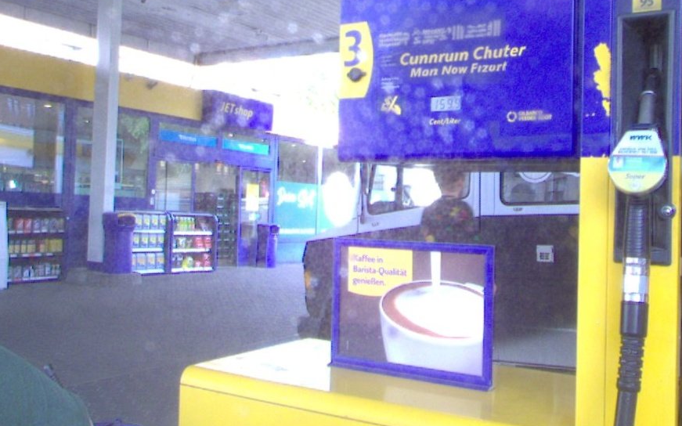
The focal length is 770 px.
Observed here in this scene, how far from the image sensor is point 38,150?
17516mm

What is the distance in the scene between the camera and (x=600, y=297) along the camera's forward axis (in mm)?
5205

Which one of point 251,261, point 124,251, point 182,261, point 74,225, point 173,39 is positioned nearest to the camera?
point 124,251

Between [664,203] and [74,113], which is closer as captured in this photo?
[664,203]

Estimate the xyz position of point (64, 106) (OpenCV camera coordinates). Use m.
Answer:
(-4.65, -1.73, 12.76)

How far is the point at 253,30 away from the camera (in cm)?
1487

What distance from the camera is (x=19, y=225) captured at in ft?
37.5

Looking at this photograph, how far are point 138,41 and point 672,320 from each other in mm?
13362

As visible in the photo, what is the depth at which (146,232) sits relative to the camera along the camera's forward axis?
45.0ft

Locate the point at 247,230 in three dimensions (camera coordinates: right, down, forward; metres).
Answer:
(-2.16, 0.38, 17.60)

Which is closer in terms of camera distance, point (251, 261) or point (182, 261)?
point (182, 261)

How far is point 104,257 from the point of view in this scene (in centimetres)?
1230

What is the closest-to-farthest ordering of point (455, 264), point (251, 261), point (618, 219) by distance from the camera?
point (618, 219) < point (455, 264) < point (251, 261)

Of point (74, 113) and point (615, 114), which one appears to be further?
point (74, 113)

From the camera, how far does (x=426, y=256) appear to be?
4.90 meters

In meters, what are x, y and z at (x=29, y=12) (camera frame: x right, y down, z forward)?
(-5.65, -3.48, 13.67)

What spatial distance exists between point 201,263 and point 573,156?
1410cm

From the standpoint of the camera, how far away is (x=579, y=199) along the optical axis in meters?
1.19

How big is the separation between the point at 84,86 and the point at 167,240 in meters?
3.06

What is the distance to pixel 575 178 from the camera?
139cm

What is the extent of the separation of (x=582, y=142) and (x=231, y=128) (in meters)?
15.4

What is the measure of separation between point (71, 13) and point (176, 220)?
13.7 ft

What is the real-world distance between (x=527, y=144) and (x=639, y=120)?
0.77ft
